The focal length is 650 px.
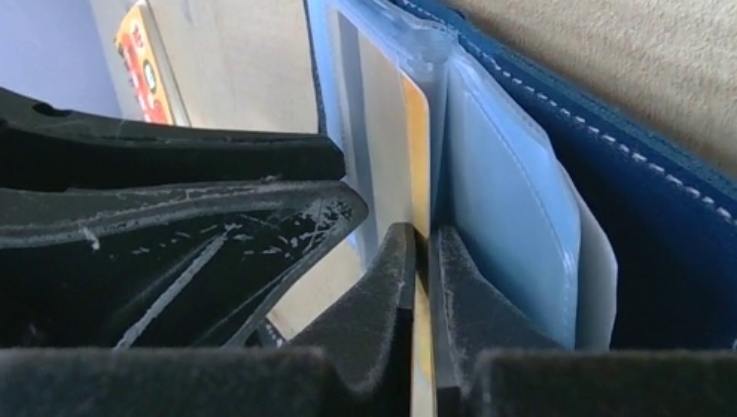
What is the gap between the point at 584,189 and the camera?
0.365 feet

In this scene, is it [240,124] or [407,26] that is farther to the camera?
[240,124]

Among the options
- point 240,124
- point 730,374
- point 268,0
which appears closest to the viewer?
point 730,374

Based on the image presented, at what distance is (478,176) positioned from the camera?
127 millimetres

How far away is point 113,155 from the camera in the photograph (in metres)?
0.177

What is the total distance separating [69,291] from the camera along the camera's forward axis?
0.157 metres

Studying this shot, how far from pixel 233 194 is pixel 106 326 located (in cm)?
4.5

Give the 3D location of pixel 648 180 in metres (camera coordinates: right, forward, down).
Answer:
(0.045, 0.099, -0.004)

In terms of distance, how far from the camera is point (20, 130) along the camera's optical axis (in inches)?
6.66

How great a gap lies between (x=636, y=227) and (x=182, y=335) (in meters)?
0.119

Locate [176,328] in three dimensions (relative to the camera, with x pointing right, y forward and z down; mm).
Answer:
(-48, 172, 30)

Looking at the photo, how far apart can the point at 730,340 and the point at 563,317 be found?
0.026m

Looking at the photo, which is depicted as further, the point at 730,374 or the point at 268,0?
the point at 268,0

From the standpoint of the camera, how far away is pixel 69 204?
148 millimetres

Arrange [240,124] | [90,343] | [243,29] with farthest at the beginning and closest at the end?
[240,124] > [243,29] > [90,343]

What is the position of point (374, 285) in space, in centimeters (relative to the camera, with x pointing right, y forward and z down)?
(0.1, 10.4, 1.2)

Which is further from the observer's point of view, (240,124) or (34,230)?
(240,124)

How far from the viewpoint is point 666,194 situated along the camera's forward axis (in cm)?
9.7

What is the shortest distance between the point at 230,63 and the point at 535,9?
0.202 meters

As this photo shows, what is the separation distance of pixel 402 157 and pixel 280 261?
46 millimetres

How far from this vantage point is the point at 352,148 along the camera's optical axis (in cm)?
17.6

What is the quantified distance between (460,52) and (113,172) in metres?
0.103

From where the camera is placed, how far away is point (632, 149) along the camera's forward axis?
100 millimetres
